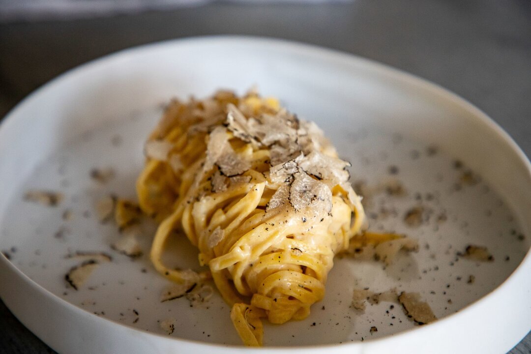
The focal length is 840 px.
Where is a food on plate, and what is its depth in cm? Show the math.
Pixel: (251, 205)
Edges: (172, 101), (321, 299)
Size in pixels = √((321 - 172)² + (299 - 101)²) = 248 px
Actual size ≈ 11.1 cm
Depth = focal length × actual size / size in pixels = 840 × 11.1 / 248 = 37.6 cm
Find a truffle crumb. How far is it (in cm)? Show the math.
Pixel: (90, 255)
Edges: (66, 254), (112, 258)
Size in pixels = √((112 - 66)² + (258 - 254)²) = 46 px
Actual size ≈ 2.2 cm
Depth = focal length × actual size / size in pixels = 840 × 2.2 / 46 = 40.2 cm
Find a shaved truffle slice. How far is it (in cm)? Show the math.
Pixel: (272, 128)
Edges: (247, 126), (296, 131)
Size in pixels = √((296 - 247)² + (131 - 126)²) = 49 px
Actual size ≈ 2.3 cm
Depth = focal length × actual size / size in pixels = 840 × 2.3 / 49 = 39.4 cm
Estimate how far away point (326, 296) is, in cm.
37.6
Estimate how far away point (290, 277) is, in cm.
36.0
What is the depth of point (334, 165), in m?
0.375
